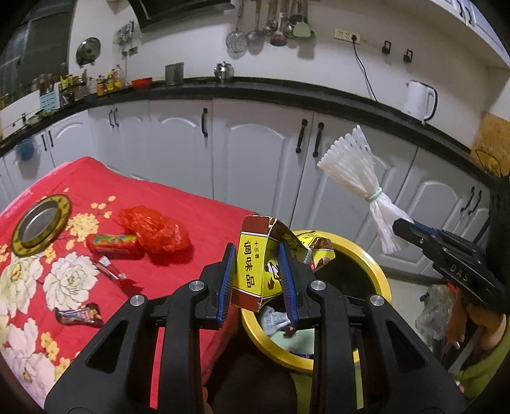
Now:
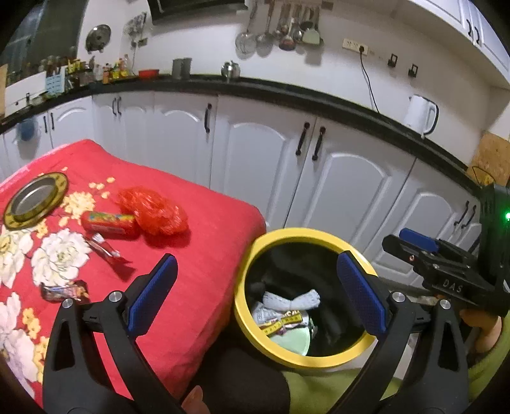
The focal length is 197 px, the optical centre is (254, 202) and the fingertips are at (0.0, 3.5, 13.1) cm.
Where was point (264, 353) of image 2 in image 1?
[271, 357]
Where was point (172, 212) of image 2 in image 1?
[173, 230]
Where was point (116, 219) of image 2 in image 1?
[119, 241]
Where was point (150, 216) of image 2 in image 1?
[151, 237]
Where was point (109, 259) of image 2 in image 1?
[117, 282]
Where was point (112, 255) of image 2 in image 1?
[119, 278]
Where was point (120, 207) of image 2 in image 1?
[122, 227]
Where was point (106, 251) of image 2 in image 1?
[113, 274]
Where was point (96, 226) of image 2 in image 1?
[101, 248]
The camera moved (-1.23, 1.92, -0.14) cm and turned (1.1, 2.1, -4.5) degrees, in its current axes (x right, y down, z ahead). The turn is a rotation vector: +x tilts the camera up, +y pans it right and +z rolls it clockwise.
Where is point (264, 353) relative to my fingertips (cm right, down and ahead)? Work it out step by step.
Match in image 1: (271, 357)
Lens distortion: large, but it has little effect on this depth
Without the rotation = (271, 357) rotated by (-1.1, -2.1, 4.5) degrees = (251, 364)
Disparity in x = 251 - 264 = -13 px
Pixels from centre = 251 - 254 = -3 px
Depth = (focal length * move right - pixels from centre * move ahead) / disparity = (197 * (-1.23) - (-3) * (-0.14)) / (-13) = (-242.31 - 0.42) / (-13) = -242.73 / (-13) = 18.7 cm
Right of the camera ≈ 1.1 cm
Down from the camera ≈ 18.2 cm
Offset = (right, down, depth) - fingertips = (1.1, 18.2, 18.7) - (0.0, 3.5, 13.1) = (1.1, 14.7, 5.6) cm
Between the fingers? no
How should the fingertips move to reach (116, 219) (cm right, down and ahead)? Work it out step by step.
Match in image 1: (119, 241)
Lens distortion: too large to triangulate
Depth by eye ≈ 20.9 cm
Right of the camera ≈ -18.0 cm
Down from the camera ≈ 2.2 cm
Offset = (right, down, depth) - fingertips = (-18.0, 2.2, 20.9) - (0.0, 3.5, 13.1) = (-18.0, -1.3, 7.8) cm
Between the fingers? no
